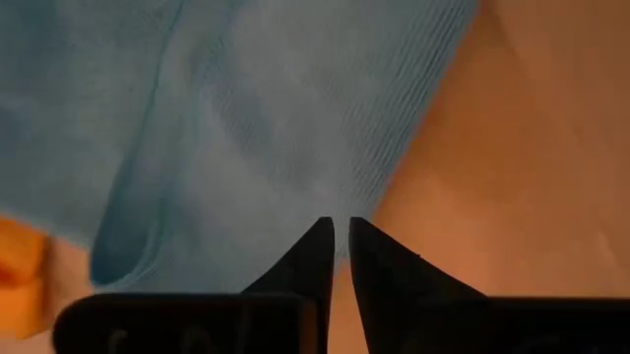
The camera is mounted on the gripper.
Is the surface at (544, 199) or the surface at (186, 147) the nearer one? The surface at (544, 199)
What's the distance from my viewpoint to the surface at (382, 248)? 80 mm
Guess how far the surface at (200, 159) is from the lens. 156 mm
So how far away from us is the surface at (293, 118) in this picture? 136 mm
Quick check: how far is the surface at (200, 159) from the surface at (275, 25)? 72 mm
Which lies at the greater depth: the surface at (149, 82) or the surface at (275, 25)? The surface at (149, 82)
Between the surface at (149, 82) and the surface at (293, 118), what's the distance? 73 mm
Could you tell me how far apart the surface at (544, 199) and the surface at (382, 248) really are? 93 mm
